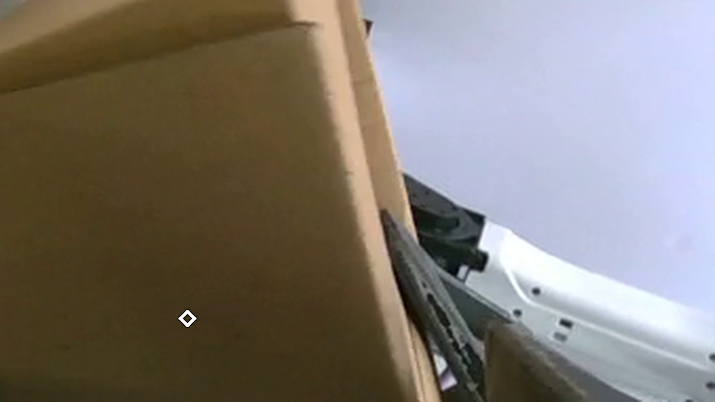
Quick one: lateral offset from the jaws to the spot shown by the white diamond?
left 0.7 centimeters
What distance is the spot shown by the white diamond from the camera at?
10.8 centimeters
